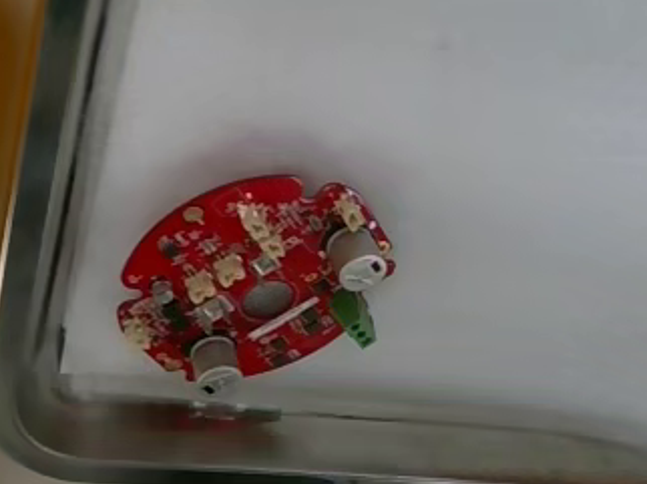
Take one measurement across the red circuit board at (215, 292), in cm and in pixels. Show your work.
Actual span ≈ 9.2 cm
Edges: (125, 332), (377, 221)
Span in the image = √((377 - 125)² + (332 - 221)²) = 275 px
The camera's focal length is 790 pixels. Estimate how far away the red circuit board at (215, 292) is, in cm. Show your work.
Depth = focal length × actual span / span in the image = 790 × 9.2 / 275 = 26.4 cm
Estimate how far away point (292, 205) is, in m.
0.249
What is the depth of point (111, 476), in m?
0.274
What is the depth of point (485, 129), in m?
0.259
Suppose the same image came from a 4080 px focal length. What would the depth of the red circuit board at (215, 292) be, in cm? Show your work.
Depth = focal length × actual span / span in the image = 4080 × 9.2 / 275 = 136.5 cm
